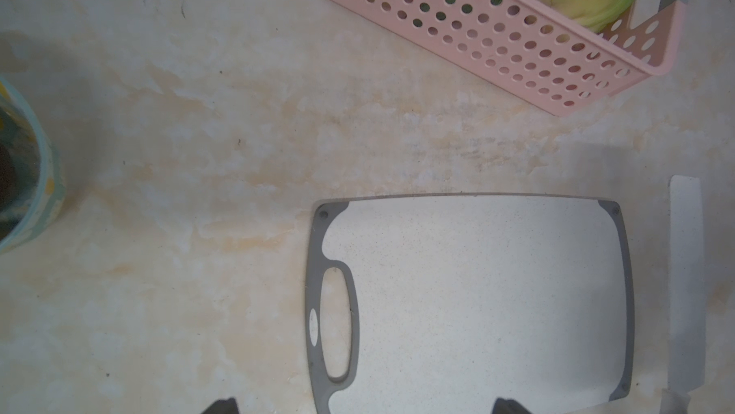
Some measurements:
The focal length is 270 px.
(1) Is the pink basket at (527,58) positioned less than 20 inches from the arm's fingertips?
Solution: yes
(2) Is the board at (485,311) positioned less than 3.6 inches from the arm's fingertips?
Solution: no
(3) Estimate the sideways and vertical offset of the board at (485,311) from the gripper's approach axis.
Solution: right: 5.0 inches, down: 3.2 inches
